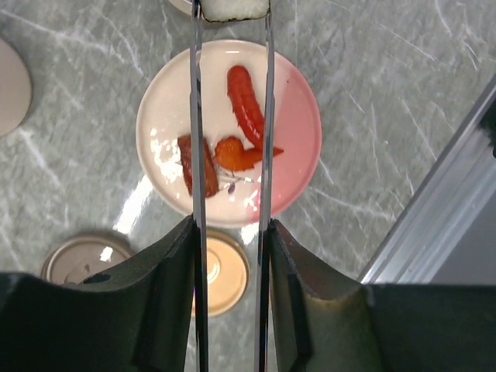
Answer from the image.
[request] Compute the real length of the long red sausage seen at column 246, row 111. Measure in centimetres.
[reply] Estimated 9.0 cm.
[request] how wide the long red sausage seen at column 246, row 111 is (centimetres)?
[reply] Something like 2.8 cm.
